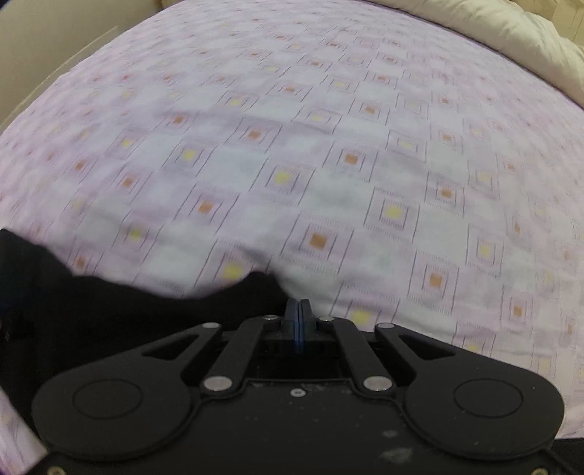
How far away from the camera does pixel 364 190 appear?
171 millimetres

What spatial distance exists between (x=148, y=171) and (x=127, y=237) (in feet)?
0.207

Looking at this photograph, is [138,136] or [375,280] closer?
[375,280]

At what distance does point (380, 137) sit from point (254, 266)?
140 millimetres

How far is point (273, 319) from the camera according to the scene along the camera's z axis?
0.094m

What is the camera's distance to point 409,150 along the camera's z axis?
7.27 inches

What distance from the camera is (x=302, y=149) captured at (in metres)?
0.190

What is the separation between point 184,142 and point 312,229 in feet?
0.459

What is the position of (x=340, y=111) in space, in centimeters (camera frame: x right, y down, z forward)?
(3.5, -11.4, 20.9)

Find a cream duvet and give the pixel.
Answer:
(496, 42)

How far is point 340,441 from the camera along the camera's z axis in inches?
1.55

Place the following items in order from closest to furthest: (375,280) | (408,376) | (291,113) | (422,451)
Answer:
1. (422,451)
2. (408,376)
3. (375,280)
4. (291,113)

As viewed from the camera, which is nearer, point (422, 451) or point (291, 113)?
point (422, 451)

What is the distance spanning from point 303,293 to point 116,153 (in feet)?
0.740

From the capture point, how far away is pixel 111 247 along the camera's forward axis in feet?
0.520

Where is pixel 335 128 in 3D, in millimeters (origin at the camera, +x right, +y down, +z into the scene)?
(28, -93, 199)

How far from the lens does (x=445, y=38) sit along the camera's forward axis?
306 mm

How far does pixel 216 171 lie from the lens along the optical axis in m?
0.184
